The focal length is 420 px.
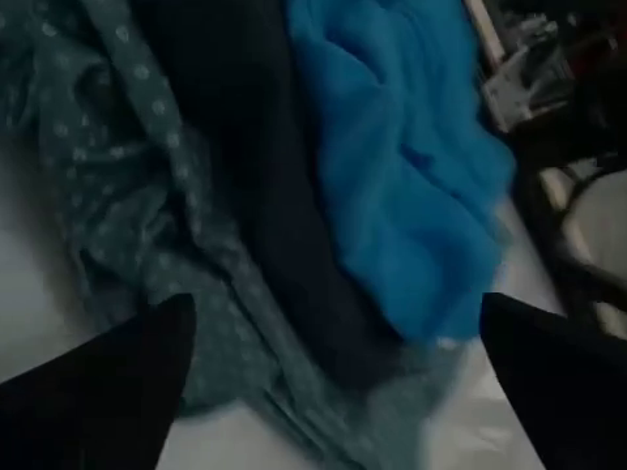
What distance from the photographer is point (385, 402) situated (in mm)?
230

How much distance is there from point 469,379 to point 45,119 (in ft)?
0.985

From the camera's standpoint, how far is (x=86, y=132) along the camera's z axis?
144 mm

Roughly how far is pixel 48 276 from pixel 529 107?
18.97 inches

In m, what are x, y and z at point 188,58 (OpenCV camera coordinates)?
(-0.044, -0.063, 0.150)

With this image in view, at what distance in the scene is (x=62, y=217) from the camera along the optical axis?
14.4cm

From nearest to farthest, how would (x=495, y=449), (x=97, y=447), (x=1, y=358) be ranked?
(x=97, y=447) → (x=1, y=358) → (x=495, y=449)

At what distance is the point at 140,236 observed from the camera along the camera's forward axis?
150 millimetres

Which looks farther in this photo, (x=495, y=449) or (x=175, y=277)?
(x=495, y=449)

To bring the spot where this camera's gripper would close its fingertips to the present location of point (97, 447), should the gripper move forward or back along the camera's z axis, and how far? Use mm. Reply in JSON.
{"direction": "back", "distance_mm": 45}

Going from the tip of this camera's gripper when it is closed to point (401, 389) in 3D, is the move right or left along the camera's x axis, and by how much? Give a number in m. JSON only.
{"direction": "right", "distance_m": 0.042}

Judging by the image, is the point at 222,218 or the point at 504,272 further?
the point at 504,272

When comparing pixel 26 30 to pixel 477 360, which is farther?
pixel 477 360

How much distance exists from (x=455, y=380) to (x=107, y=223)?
0.248 m

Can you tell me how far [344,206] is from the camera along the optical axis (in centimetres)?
17.8

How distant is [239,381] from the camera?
168 millimetres

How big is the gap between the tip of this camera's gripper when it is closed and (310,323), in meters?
0.074

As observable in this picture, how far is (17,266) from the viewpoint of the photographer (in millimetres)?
136

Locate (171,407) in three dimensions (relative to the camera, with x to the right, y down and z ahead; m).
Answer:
(-0.031, 0.038, 0.092)

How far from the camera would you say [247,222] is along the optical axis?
0.167 m

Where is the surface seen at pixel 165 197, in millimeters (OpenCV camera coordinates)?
(-55, -14, 156)

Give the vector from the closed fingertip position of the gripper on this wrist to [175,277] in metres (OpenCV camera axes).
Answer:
(-0.060, -0.004, 0.048)

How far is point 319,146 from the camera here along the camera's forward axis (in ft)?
0.582

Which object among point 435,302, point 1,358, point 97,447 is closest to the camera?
point 97,447

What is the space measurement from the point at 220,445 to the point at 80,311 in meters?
0.077

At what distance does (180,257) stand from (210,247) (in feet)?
0.039

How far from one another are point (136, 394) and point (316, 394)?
0.126 metres
